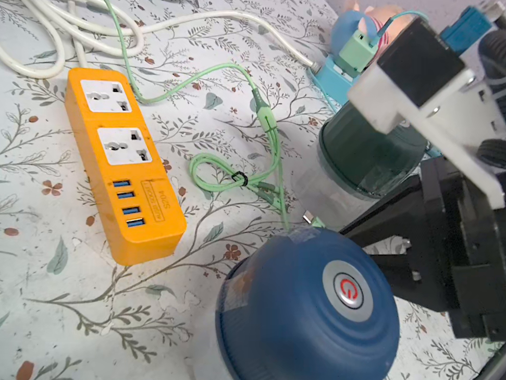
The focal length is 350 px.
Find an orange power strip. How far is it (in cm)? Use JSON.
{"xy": [142, 215], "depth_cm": 23.7}
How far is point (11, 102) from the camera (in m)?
0.275
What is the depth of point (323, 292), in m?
0.159
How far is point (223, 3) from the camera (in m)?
0.522
